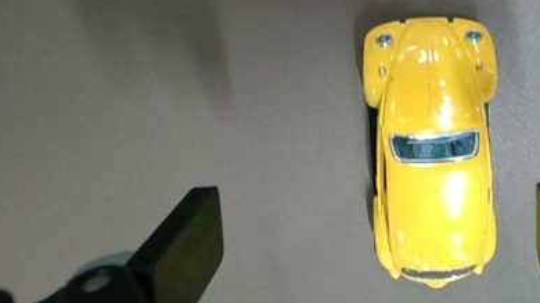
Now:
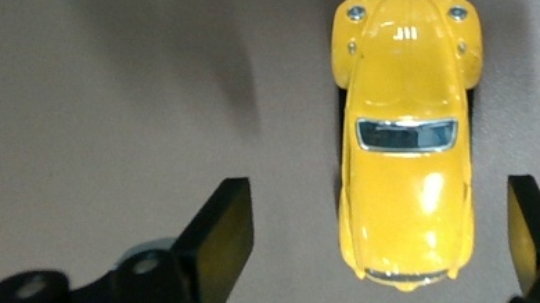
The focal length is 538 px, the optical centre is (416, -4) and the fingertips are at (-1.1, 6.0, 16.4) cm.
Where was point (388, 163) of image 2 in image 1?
[419, 173]
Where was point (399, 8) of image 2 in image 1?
[422, 34]
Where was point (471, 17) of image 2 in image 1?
[485, 38]
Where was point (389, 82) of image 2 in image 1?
[417, 100]
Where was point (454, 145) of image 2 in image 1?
[477, 154]
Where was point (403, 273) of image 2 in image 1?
[433, 270]
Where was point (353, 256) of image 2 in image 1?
[390, 258]
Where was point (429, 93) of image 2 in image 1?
[453, 108]
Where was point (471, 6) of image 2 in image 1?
[484, 28]
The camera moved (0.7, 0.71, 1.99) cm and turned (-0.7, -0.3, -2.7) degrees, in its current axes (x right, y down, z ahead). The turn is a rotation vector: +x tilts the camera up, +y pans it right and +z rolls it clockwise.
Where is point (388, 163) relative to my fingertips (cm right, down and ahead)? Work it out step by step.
Same point in image 1: (419, 173)
Lens distortion: small
Without the rotation = (419, 173) rotated by (0.7, 0.3, 2.7) degrees = (414, 166)
Parallax in x = 414 - 388 = 26 px
Pixels from centre = 414 - 416 = -2 px
Depth = (focal length * move right - pixels from centre * move ahead) / parallax = (538 * 0.7 - (-2) * 1.99) / 26 = (376.6 - (-3.98)) / 26 = 380.58 / 26 = 14.6 cm
Right of the camera = (x - centre x) * depth / focal length = (388 - 416) * 14.6 / 538 = -0.8 cm
Down from the camera = (y - centre y) * depth / focal length = (163 - (-4)) * 14.6 / 538 = 4.5 cm
From the fingertips = (right, down, depth) - fingertips = (-0.8, 4.5, 14.6) - (-1.1, 6.0, 16.4) = (0.3, -1.5, -1.8) cm
Would closing now pinch that exact spot? maybe
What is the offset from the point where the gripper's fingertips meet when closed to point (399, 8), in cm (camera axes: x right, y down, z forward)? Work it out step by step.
Same point in image 1: (422, 34)
Lens distortion: small
Without the rotation = (422, 34) rotated by (0.7, 0.3, 2.7) degrees = (423, 28)
Parallax in x = 423 - 399 = 24 px
Pixels from centre = 423 - 416 = 7 px
Depth = (focal length * move right - pixels from centre * move ahead) / parallax = (538 * 0.7 - 7 * 1.99) / 24 = (376.6 - 13.93) / 24 = 362.67 / 24 = 15.1 cm
Right of the camera = (x - centre x) * depth / focal length = (399 - 416) * 15.1 / 538 = -0.5 cm
Down from the camera = (y - centre y) * depth / focal length = (8 - (-4)) * 15.1 / 538 = 0.3 cm
From the fingertips = (right, down, depth) - fingertips = (-0.5, 0.3, 15.1) - (-1.1, 6.0, 16.4) = (0.6, -5.7, -1.3) cm
Would closing now pinch that exact spot? no
